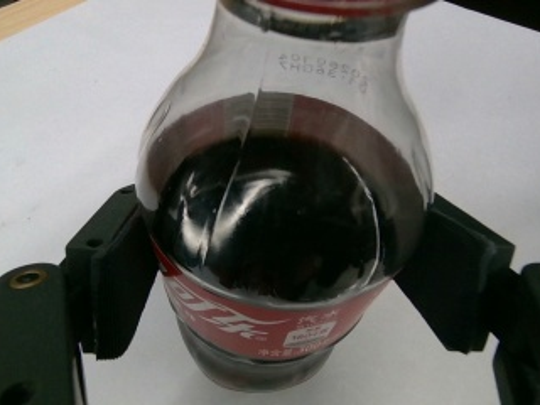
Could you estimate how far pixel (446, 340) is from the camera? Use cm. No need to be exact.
9 centimetres
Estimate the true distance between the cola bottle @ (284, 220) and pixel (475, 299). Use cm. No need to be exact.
4 centimetres
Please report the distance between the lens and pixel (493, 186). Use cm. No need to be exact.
26 centimetres
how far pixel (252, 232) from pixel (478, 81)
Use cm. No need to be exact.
33 centimetres
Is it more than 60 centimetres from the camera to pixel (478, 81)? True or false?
False
